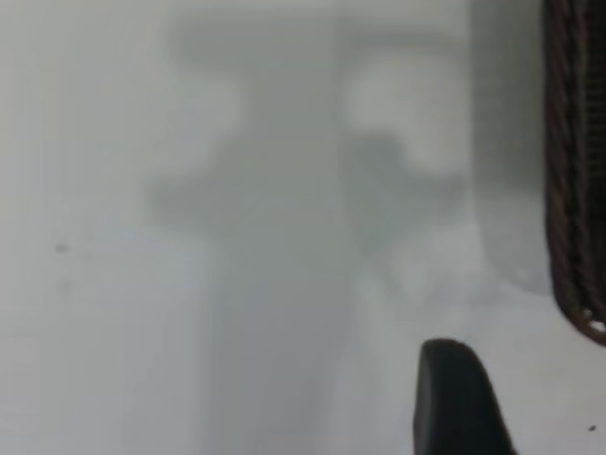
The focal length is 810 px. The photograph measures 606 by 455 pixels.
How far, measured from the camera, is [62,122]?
0.42 meters

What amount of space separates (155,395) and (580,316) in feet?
0.75

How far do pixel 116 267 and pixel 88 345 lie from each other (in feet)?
0.15

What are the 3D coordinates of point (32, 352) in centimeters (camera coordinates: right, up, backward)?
(-14.8, -6.8, -44.3)

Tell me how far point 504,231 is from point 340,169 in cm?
9.2

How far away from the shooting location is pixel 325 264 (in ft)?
1.43

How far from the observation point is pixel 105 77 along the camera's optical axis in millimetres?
422

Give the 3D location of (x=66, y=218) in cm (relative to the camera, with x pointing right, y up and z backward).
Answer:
(-12.6, 0.5, -43.2)

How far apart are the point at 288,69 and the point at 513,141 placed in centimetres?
12.3

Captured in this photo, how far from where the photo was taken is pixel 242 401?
445mm

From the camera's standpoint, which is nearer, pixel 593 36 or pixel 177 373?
pixel 593 36

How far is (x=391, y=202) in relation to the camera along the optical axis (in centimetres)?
43.0

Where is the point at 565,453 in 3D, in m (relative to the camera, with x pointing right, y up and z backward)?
(0.141, -0.121, -0.447)

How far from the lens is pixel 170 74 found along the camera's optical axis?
0.42 metres

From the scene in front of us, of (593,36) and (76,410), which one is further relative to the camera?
(76,410)

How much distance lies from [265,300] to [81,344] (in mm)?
104

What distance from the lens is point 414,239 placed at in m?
0.43

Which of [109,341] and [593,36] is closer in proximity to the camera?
[593,36]

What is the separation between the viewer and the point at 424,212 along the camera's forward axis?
1.413 feet

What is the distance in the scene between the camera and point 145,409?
44.6cm

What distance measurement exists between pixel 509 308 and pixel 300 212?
12.2cm
